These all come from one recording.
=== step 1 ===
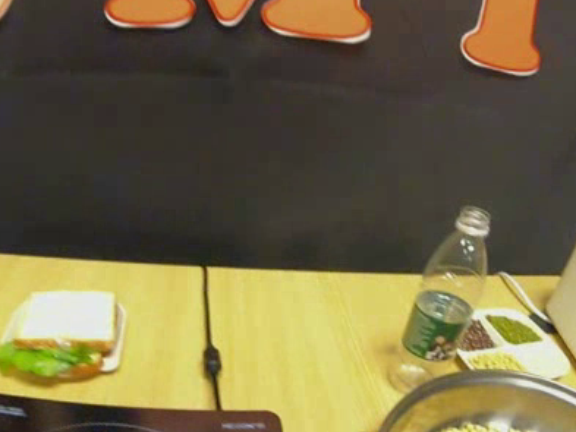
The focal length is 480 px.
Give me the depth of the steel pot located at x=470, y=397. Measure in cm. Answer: 38.7 centimeters
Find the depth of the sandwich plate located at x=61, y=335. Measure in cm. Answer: 43.6 centimeters
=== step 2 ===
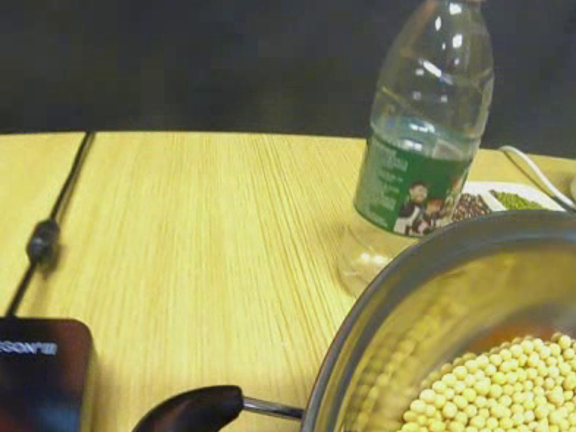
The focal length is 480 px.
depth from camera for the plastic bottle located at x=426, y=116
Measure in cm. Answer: 24.1 centimeters
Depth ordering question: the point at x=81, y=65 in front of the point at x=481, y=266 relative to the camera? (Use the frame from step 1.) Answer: No
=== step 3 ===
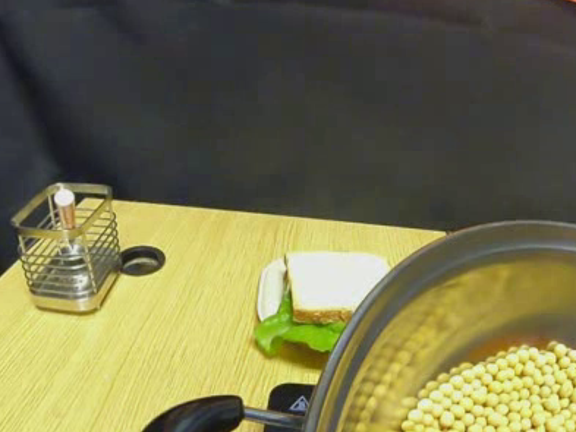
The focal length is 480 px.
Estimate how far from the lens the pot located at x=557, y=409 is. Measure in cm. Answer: 19.0 centimeters
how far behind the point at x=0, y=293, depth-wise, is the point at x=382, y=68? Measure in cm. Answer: 15.0 centimeters
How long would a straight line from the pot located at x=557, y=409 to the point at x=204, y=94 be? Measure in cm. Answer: 57.6 centimeters
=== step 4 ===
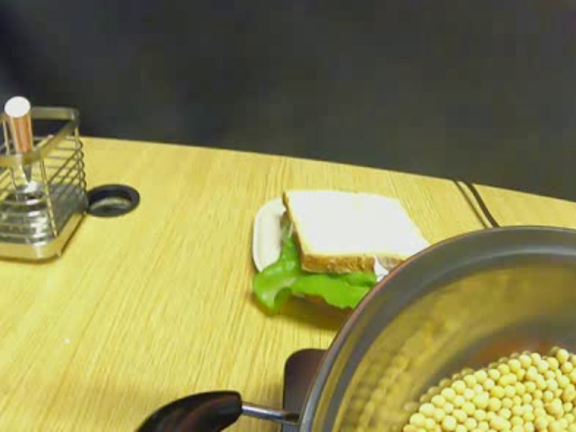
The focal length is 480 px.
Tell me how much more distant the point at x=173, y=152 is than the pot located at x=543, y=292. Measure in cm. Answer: 39.9 centimeters
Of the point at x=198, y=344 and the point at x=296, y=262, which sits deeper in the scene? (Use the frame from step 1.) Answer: The point at x=296, y=262
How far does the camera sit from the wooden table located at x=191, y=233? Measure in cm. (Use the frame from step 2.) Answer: 34.5 centimeters
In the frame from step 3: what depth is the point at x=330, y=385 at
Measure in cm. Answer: 12.5 centimeters
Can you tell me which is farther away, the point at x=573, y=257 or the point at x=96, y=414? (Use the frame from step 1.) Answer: The point at x=573, y=257
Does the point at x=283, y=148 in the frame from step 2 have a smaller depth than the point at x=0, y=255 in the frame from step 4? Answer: No
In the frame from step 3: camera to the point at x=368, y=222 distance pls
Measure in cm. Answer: 69.3 centimeters
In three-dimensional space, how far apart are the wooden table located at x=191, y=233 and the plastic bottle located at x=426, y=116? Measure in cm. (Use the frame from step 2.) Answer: 19.6 centimeters
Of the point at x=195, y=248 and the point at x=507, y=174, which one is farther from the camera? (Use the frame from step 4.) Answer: The point at x=507, y=174
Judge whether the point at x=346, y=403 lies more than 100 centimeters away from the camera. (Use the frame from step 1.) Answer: No
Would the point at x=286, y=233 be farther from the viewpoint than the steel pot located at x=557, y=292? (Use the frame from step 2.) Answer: Yes
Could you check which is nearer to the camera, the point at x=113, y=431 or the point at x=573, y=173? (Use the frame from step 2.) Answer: The point at x=113, y=431
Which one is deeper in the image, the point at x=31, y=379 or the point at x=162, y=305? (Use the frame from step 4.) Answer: The point at x=162, y=305
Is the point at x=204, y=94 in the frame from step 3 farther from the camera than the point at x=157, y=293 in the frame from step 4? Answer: Yes
